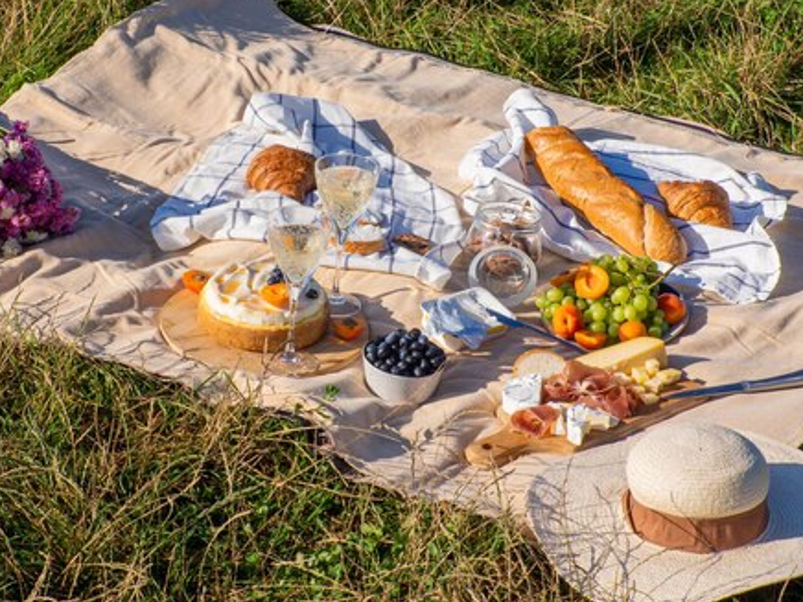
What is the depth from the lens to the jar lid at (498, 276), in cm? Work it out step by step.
Opposite edges: (467, 276), (538, 276)
True size across the view ≈ 23.5 cm
Size in pixels = 538 - 467 = 71 px
Focal length ≈ 1410 px
Depth = focal length * true size / size in pixels = 1410 * 23.5 / 71 = 466.7 cm
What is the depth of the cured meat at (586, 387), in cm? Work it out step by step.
Opposite edges: (544, 379), (643, 403)
True size across the view ≈ 29.3 cm
Size in pixels = sqrt((643 - 544)^2 + (403 - 379)^2) = 102 px
Depth = focal length * true size / size in pixels = 1410 * 29.3 / 102 = 405.0 cm
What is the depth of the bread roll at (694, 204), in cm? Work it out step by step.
Opposite edges: (663, 203), (730, 203)
True size across the view ≈ 23.8 cm
Size in pixels = 730 - 663 = 67 px
Depth = focal length * true size / size in pixels = 1410 * 23.8 / 67 = 500.9 cm
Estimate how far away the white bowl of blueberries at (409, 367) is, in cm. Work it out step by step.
Opposite edges: (361, 362), (446, 362)
True size across the view ≈ 24.8 cm
Size in pixels = 446 - 361 = 85 px
Depth = focal length * true size / size in pixels = 1410 * 24.8 / 85 = 411.4 cm
